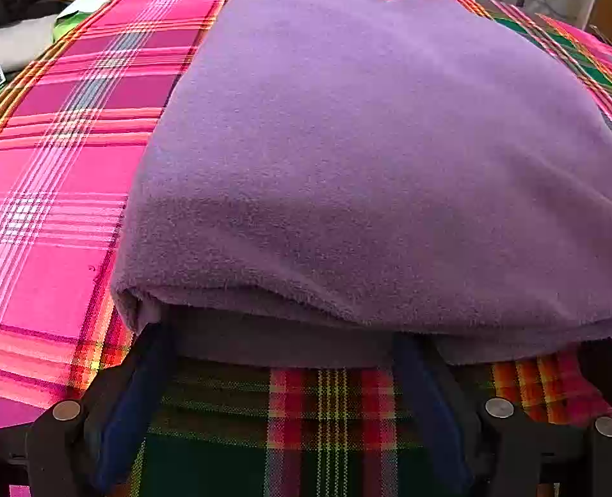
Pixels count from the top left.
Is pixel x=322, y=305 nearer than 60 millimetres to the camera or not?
no
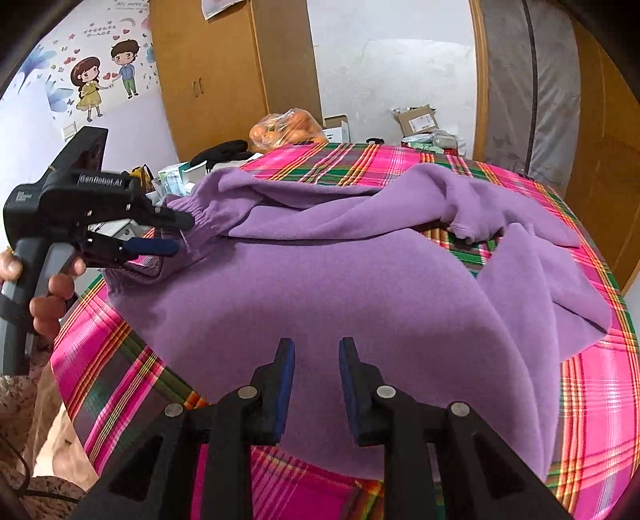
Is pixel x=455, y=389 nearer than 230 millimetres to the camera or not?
yes
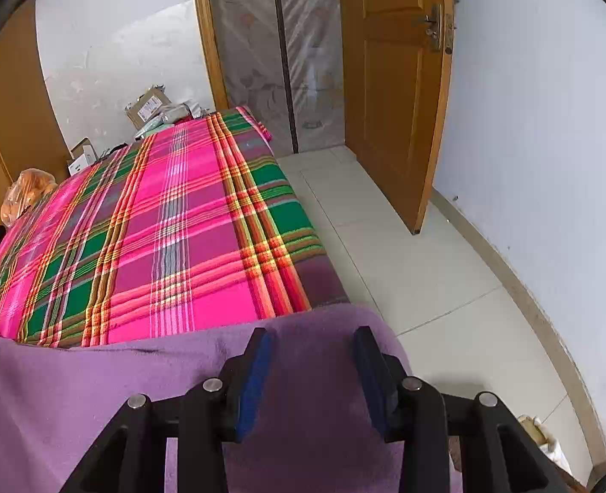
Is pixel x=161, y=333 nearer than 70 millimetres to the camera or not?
no
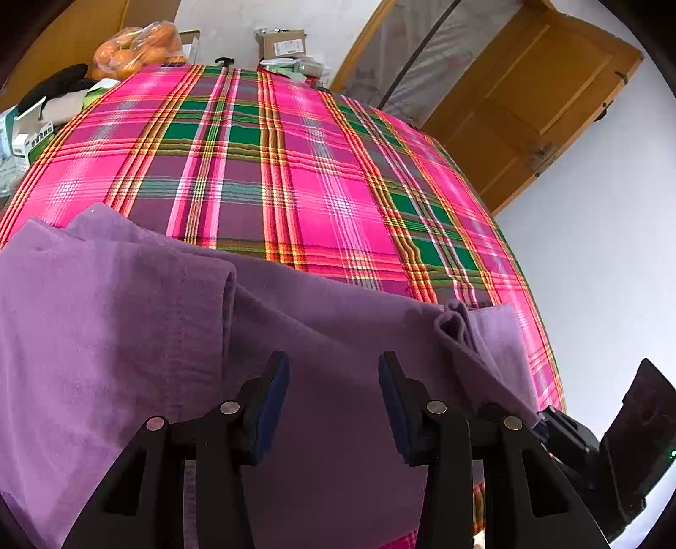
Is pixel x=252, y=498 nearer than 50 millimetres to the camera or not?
no
